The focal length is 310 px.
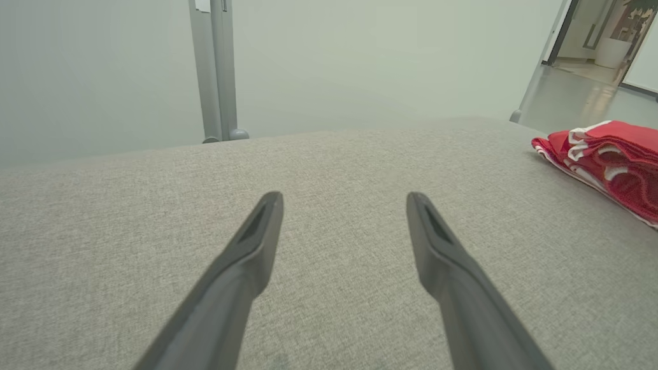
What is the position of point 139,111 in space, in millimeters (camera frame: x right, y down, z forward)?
(-341, -132, 558)

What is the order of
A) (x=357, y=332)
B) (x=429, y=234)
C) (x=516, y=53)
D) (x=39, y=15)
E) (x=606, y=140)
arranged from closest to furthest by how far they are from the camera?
(x=429, y=234), (x=357, y=332), (x=606, y=140), (x=39, y=15), (x=516, y=53)

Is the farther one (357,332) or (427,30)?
(427,30)

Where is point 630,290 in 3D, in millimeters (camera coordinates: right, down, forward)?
(221, 78, 212)

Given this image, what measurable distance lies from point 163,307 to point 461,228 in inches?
8.27

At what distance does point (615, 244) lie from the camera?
0.254m

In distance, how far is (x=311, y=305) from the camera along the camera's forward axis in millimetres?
172

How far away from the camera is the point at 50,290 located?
0.535 feet

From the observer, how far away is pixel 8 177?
0.253 meters

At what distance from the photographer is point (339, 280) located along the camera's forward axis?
0.618ft

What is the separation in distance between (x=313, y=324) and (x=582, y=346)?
157 mm

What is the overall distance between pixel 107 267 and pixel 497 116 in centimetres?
114.1

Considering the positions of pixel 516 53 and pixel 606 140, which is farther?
pixel 516 53

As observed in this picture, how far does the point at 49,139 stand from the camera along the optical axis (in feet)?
1.693

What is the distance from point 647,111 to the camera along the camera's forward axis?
2412mm

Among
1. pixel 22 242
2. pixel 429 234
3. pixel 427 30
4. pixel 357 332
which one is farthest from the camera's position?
pixel 427 30

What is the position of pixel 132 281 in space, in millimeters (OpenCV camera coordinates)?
(-110, 54, 173)

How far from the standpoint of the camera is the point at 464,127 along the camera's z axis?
47.8 cm

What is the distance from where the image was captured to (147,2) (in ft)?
1.584

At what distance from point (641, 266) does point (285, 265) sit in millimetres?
286

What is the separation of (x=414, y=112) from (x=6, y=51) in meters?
0.839

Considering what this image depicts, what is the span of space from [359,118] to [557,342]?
68.4 centimetres

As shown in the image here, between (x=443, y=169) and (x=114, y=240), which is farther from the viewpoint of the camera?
(x=443, y=169)
